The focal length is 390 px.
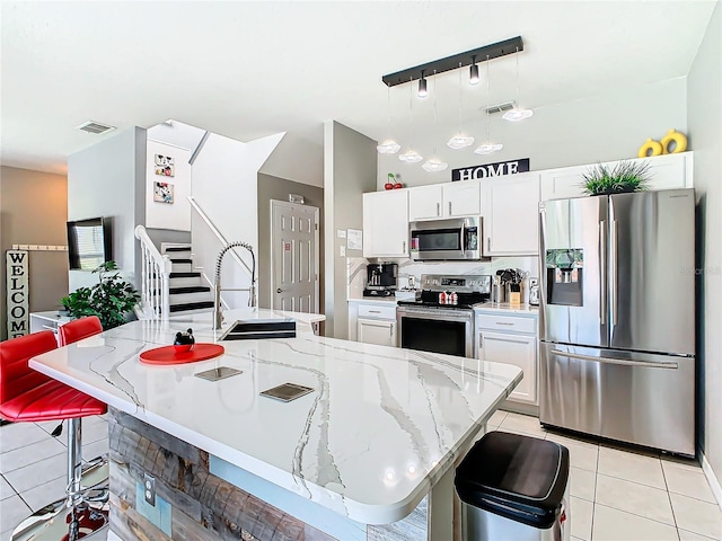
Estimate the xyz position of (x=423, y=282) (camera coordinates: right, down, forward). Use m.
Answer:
(0.71, 0.13, 4.39)

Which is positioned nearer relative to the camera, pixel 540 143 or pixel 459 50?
pixel 459 50

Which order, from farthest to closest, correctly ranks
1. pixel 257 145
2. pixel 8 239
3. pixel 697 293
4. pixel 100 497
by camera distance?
pixel 8 239 → pixel 257 145 → pixel 697 293 → pixel 100 497

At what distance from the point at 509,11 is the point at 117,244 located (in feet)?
14.6

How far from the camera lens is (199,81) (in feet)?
10.3

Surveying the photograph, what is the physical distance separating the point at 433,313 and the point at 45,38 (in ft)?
11.7

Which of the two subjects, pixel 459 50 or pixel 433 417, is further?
pixel 459 50

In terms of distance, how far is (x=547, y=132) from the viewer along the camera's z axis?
3729 mm

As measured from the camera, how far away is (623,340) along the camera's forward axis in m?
2.77

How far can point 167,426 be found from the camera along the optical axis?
1.02 meters

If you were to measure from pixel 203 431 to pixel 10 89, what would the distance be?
4.01m

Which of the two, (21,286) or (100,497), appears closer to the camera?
(100,497)

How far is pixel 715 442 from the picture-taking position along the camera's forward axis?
2301mm

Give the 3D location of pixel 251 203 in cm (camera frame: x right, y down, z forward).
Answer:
(-142, -87, 503)

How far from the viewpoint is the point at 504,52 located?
8.77 feet

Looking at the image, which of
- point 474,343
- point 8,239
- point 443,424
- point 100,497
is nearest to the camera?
point 443,424

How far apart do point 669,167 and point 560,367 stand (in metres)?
1.73

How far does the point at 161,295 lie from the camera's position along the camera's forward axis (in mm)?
4141

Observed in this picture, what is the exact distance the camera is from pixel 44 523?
6.57ft

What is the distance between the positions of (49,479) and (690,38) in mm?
5083

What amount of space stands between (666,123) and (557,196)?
1014mm

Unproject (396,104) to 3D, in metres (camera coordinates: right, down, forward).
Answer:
(0.33, -1.55, 3.61)

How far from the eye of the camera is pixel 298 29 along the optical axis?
2455 mm
